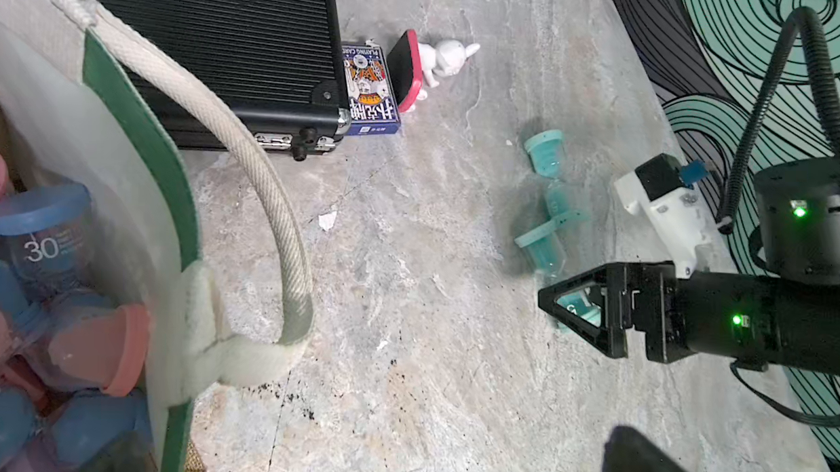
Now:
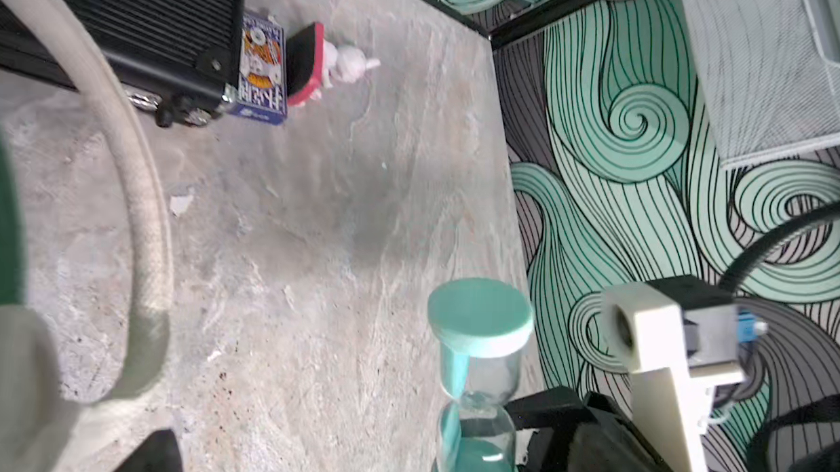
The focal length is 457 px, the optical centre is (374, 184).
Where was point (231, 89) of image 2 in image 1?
[344, 112]
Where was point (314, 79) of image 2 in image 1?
[417, 81]
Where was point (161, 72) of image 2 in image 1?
[287, 115]
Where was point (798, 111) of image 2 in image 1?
out of view
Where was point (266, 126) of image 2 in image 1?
[385, 136]
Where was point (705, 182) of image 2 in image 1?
out of view
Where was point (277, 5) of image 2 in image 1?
[372, 30]
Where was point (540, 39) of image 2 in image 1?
out of view
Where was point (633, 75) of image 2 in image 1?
out of view
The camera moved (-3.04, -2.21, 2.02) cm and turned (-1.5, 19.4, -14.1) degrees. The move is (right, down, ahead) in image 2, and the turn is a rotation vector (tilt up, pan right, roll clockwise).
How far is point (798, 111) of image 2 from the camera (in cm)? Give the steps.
In image 1: out of view, so can't triangulate
Depth by eye ~ 52.6 cm
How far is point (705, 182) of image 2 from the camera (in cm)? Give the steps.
In image 1: out of view, so can't triangulate
Depth by eye ~ 64.3 cm
